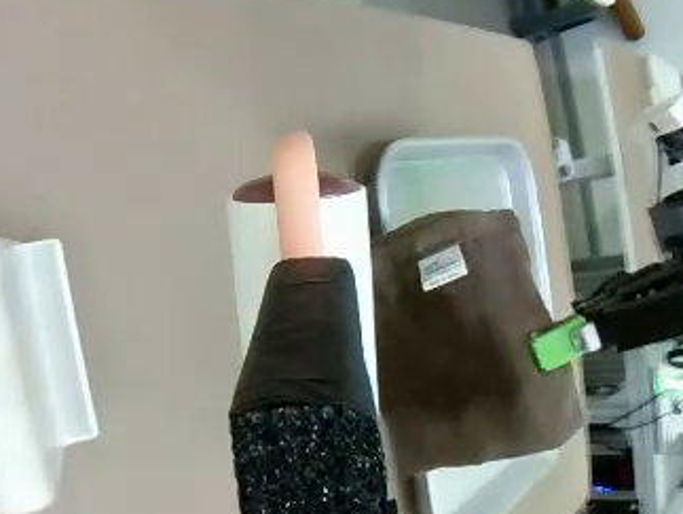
Prompt: Tell me if point (442, 75) is farther away than point (153, 265).
Options: No | Yes
Response: Yes

Prompt: Depth estimate for point (197, 476), please.
Options: 450 mm | 213 mm | 951 mm
Response: 450 mm

Prompt: Let me know the depth of point (117, 202).
Options: 269 mm | 425 mm | 170 mm
Response: 425 mm

